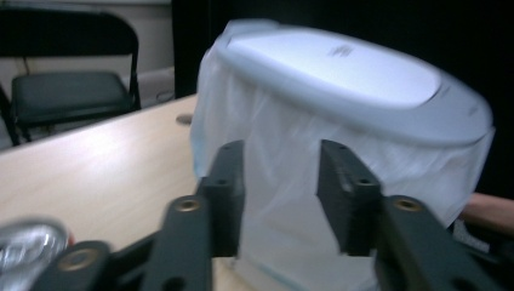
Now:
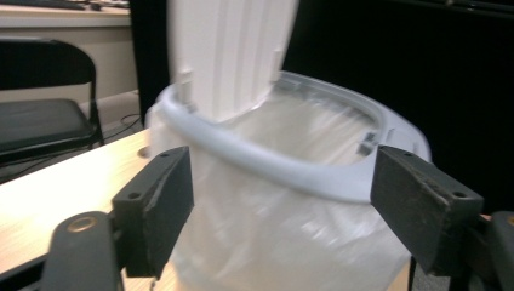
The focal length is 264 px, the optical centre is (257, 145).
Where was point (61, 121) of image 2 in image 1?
[104, 91]
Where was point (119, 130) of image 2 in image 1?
[155, 103]
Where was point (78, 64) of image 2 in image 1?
[122, 36]
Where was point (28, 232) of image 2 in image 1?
[79, 179]
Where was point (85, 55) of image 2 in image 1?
[129, 28]
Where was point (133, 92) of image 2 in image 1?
[169, 71]
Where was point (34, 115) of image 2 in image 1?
[81, 84]
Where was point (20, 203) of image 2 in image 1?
[72, 154]
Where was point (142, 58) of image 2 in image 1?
[180, 36]
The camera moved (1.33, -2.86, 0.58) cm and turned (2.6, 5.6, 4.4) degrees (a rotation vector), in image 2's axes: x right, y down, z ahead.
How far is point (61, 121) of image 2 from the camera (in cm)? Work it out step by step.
Same point in image 1: (104, 91)
Lens distortion: small
With the camera's turn undone = (104, 91) rotated by (-2.6, -5.6, -4.4) degrees = (65, 114)
Parallax in y = 114 − 121 = -7 px, too small to triangulate
Estimated depth ≈ 100.7 cm
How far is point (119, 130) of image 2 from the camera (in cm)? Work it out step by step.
Same point in image 1: (155, 103)
Lens distortion: small
With the camera's turn undone = (155, 103) rotated by (-2.6, -5.6, -4.4) degrees = (122, 123)
Parallax in y = 123 − 130 = -7 px, too small to triangulate
Estimated depth ≈ 178.7 cm
